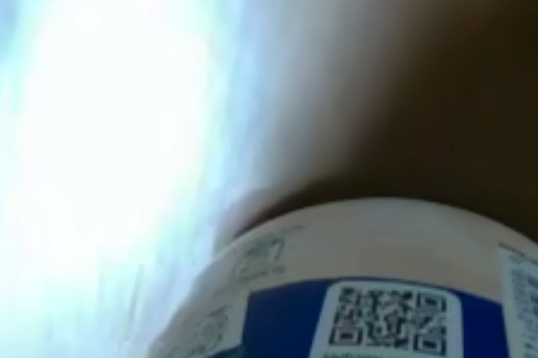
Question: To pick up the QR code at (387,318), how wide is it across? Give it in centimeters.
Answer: 1.1

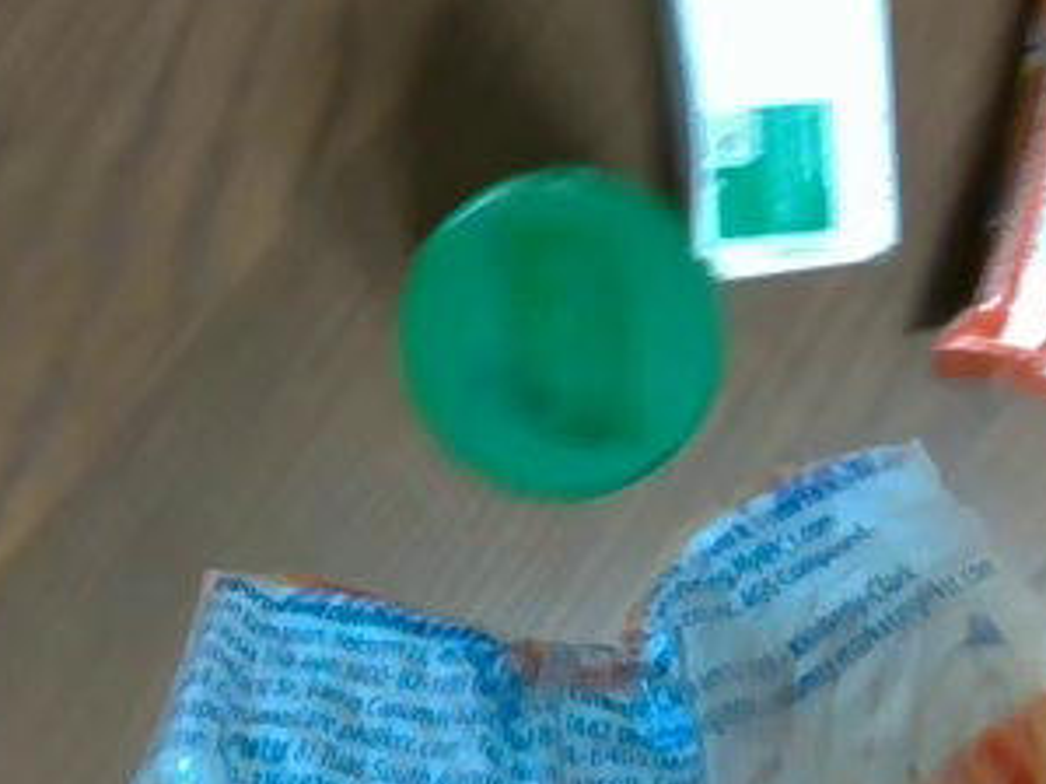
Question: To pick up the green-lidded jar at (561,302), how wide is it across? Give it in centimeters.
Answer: 6.3

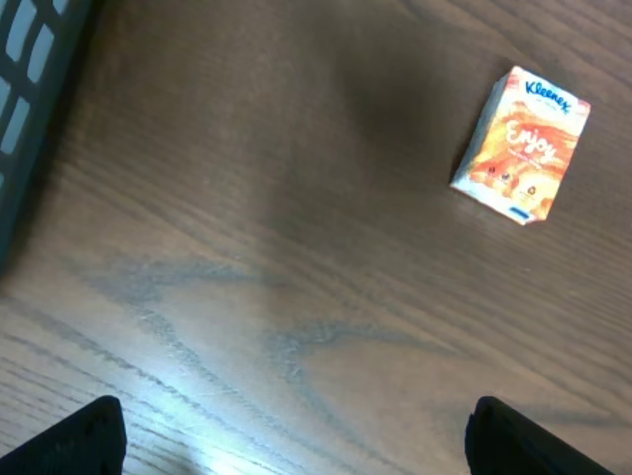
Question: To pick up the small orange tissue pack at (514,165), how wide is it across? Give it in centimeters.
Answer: 5.2

